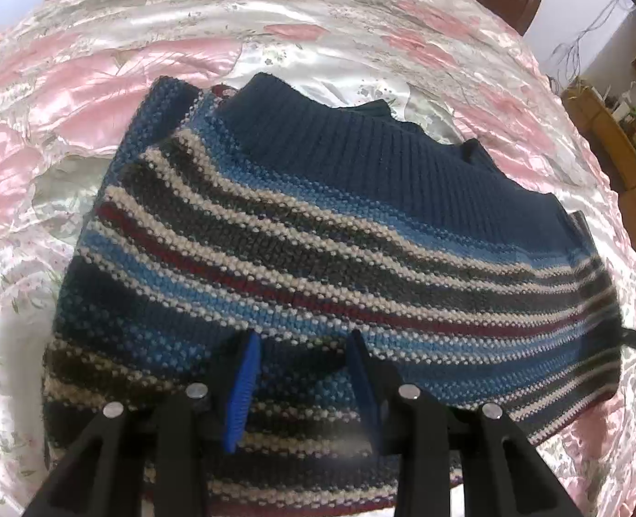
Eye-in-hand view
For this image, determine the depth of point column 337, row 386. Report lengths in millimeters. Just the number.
118

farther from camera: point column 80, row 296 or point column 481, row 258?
point column 481, row 258

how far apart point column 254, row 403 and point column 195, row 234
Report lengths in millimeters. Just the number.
82

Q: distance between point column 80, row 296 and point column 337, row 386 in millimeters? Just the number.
119

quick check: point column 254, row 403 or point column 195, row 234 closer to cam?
point column 254, row 403

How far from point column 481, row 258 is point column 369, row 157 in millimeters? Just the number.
106

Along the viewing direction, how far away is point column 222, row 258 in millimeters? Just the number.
127

